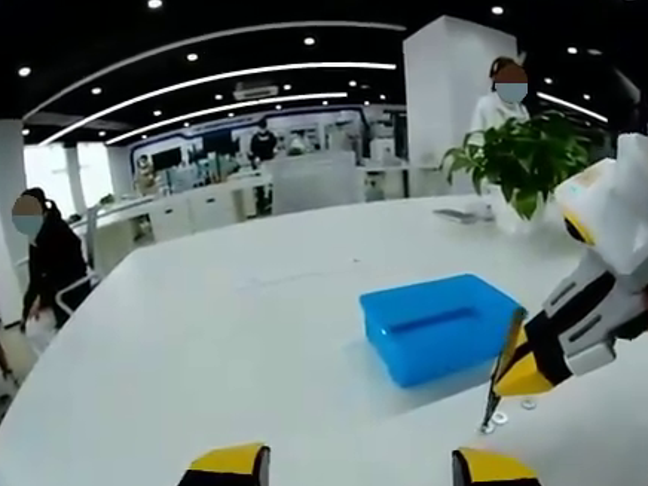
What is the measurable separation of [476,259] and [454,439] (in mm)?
436

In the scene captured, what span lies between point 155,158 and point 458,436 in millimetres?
5201

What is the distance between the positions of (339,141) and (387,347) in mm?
3139

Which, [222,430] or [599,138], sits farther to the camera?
[599,138]

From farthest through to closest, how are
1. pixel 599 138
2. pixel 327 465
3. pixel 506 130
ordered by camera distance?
pixel 599 138
pixel 506 130
pixel 327 465

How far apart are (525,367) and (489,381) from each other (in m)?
0.117

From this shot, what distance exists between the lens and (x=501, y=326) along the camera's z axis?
0.284 metres

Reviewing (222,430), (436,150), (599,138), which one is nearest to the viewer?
(222,430)

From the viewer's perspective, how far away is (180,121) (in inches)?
188.16

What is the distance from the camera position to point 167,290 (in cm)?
60.4

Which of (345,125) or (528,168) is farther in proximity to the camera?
(345,125)

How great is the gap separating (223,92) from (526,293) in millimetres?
5449

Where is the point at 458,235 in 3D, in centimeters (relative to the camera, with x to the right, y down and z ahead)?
(32.6, -2.5, 72.0)

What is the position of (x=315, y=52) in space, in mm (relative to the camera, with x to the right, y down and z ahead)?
(-201, -2777, 3958)

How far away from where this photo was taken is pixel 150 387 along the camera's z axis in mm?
318

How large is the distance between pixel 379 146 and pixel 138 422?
3435 millimetres

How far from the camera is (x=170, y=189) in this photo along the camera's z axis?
4373 mm

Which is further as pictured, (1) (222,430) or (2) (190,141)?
(2) (190,141)

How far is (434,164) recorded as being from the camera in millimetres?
3064

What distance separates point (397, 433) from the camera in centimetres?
22.9

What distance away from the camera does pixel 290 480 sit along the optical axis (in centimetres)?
19.5

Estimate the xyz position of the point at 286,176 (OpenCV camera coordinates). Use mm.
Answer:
(-207, -363, 1665)

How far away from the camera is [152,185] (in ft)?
13.989
